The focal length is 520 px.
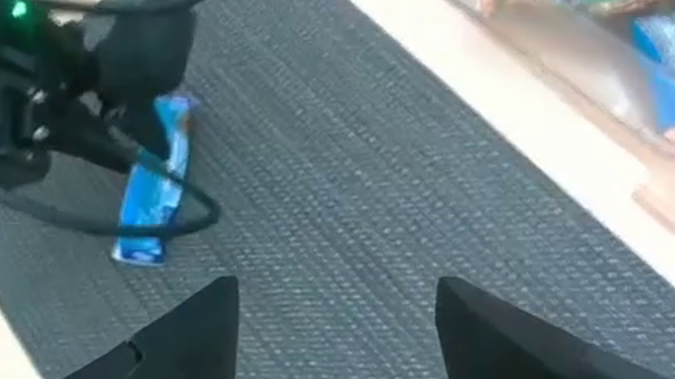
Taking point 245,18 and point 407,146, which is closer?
point 407,146

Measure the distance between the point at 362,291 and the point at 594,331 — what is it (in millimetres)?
139

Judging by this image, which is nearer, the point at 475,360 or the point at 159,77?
the point at 475,360

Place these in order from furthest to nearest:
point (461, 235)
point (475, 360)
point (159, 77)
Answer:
point (461, 235)
point (159, 77)
point (475, 360)

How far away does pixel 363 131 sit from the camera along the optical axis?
36.6cm

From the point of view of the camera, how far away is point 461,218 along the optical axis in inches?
13.54

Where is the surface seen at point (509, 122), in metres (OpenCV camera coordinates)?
(0.111, -0.044, 0.354)

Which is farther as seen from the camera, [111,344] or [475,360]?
[111,344]

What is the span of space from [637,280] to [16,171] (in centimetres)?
35.3

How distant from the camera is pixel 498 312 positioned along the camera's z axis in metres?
0.090

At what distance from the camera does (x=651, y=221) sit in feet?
1.079

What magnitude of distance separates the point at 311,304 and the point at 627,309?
0.190m

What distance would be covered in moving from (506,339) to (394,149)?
28.5cm

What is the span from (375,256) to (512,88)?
0.144 metres

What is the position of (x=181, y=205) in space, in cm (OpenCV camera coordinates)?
(-11.4, 1.2, 37.2)

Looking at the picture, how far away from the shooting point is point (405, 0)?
384mm

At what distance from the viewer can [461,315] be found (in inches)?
3.71

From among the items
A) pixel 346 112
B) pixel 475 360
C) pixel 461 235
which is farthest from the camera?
pixel 346 112

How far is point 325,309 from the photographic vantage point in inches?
13.49

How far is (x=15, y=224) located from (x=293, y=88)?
0.806 feet

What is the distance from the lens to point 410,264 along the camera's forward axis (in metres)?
0.342

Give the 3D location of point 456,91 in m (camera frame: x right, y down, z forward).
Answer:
(0.079, -0.066, 0.363)

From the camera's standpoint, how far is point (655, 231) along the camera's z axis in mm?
327
